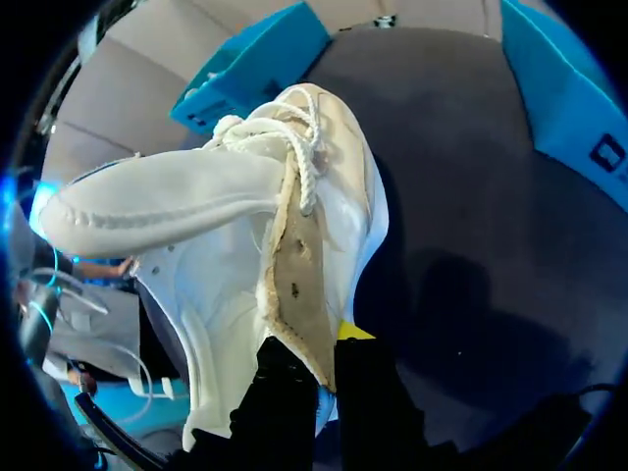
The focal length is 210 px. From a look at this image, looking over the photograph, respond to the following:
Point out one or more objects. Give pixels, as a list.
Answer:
- white lace-up shoe [245, 215]

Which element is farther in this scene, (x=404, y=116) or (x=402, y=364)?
(x=404, y=116)

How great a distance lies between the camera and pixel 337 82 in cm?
28.2

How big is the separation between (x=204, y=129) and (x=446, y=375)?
0.698 m

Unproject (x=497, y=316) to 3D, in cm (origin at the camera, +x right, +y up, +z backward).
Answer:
(16.5, -7.2, -14.0)

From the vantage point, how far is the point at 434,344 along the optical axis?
0.540 ft

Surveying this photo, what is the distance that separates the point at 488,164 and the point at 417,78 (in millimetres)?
176

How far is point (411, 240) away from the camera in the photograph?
0.637 feet

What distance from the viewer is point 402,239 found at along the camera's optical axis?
0.652 ft

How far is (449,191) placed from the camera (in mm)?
183

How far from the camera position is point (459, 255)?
0.558 feet

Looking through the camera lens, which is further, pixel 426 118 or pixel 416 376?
pixel 426 118

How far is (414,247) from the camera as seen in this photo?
192 mm

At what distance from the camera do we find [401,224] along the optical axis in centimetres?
20.2

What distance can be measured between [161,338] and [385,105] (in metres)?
0.786

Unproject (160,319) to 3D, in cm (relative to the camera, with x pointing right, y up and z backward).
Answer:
(-50.4, -23.4, -43.8)

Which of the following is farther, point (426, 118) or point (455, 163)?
point (426, 118)

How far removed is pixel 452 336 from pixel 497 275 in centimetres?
7.3
